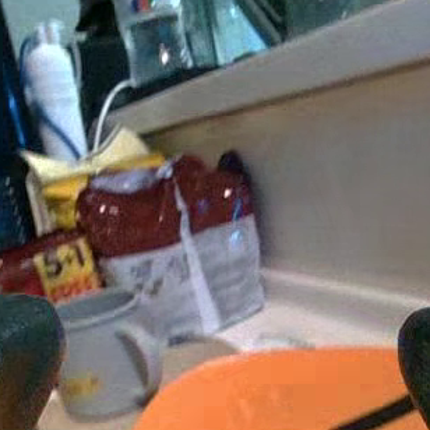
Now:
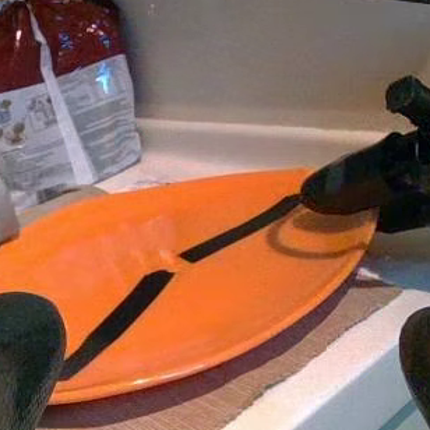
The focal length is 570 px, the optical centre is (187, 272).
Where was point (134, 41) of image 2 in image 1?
[261, 201]
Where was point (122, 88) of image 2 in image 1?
[249, 246]
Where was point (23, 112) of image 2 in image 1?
[162, 268]
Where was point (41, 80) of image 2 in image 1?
[179, 240]
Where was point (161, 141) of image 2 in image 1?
[282, 292]
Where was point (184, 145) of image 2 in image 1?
[306, 300]
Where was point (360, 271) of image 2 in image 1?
out of view
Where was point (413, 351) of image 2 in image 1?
on the gripper
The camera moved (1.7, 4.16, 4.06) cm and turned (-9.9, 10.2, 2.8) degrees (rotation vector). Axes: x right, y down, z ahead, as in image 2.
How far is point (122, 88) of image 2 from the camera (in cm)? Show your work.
Match in image 1: (249, 246)
Lens distortion: small
Without the rotation = (249, 246) rotated by (9.9, -10.2, -2.8) degrees = (143, 145)
Parallax in y = 145 − 88 = 57 px
Pixels from centre = 145 − 272 = -127 px
Depth = (focal length × move down − pixels from centre × move ahead) ÷ parallax = (570 × 4.16 − (-127) × 4.06) ÷ 57 = (2371.2 − (-515.62)) ÷ 57 = 2886.82 ÷ 57 = 50.6 cm
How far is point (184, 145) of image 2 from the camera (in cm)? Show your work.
Match in image 1: (306, 300)
Lens distortion: small
Without the rotation = (306, 300) rotated by (9.9, -10.2, -2.8) degrees = (202, 198)
Parallax in y = 198 − 145 = 53 px
Pixels from centre = 198 − 272 = -74 px
Depth = (focal length × move down − pixels from centre × move ahead) ÷ parallax = (570 × 4.16 − (-74) × 4.06) ÷ 53 = (2371.2 − (-300.44)) ÷ 53 = 2671.64 ÷ 53 = 50.4 cm
